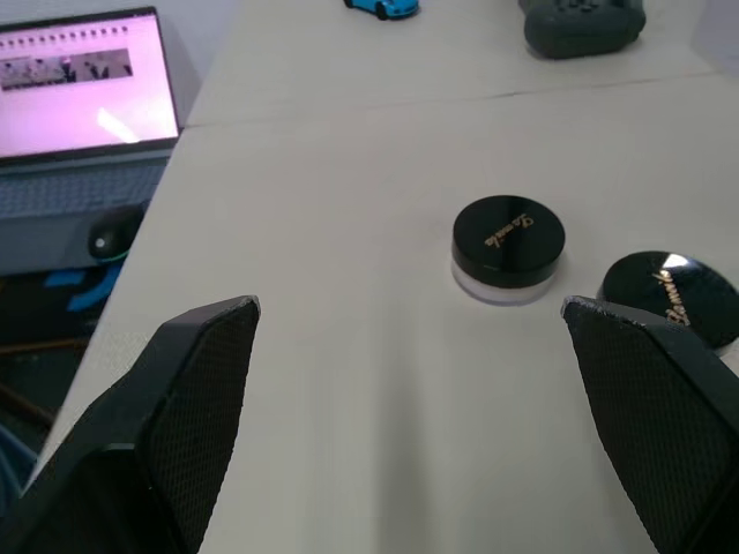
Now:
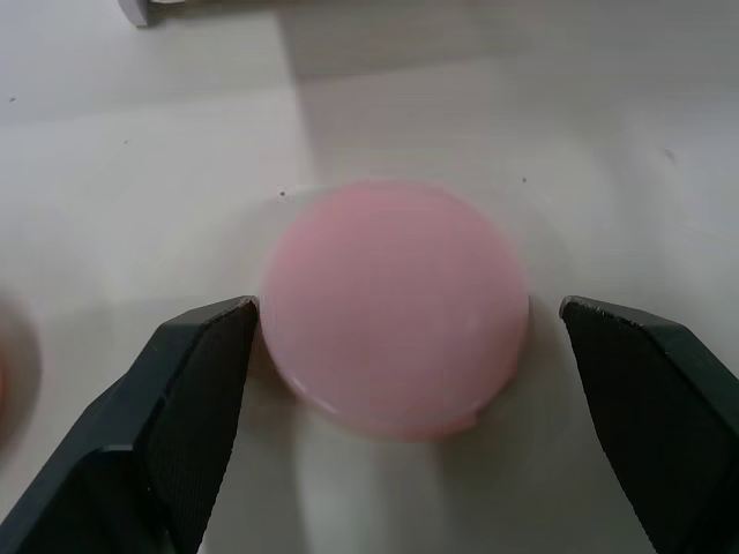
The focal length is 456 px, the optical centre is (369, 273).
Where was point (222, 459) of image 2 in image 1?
on the gripper
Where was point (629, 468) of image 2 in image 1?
on the gripper
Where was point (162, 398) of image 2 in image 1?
on the gripper
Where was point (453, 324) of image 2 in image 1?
out of view
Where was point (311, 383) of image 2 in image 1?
out of view
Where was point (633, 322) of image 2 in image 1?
on the gripper
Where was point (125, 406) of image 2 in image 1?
on the gripper
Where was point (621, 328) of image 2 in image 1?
on the gripper
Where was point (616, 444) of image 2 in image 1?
on the gripper
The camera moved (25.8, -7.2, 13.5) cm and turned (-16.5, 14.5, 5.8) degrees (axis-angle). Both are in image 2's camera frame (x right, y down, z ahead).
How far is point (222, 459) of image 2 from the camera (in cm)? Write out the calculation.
Match in image 1: it moves with the camera, so can't triangulate
Depth: about 8.1 cm
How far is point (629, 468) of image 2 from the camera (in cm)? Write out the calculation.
Match in image 1: it moves with the camera, so can't triangulate
Depth: about 7.4 cm
